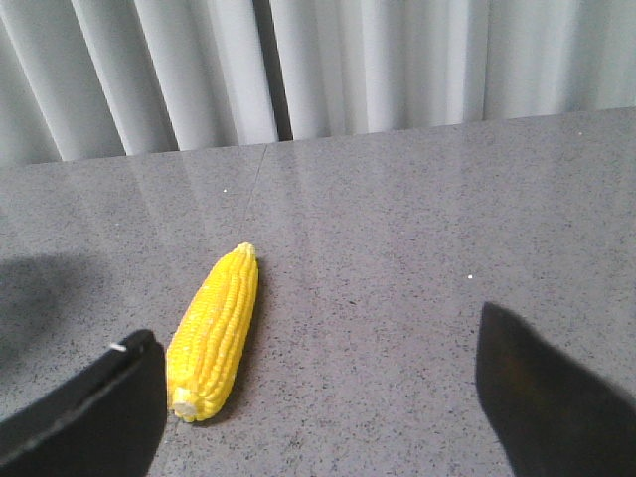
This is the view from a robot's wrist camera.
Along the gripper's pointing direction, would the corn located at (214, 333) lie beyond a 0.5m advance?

No.

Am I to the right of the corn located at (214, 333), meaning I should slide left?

Yes.

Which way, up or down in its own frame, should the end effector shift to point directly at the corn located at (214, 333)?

Down.

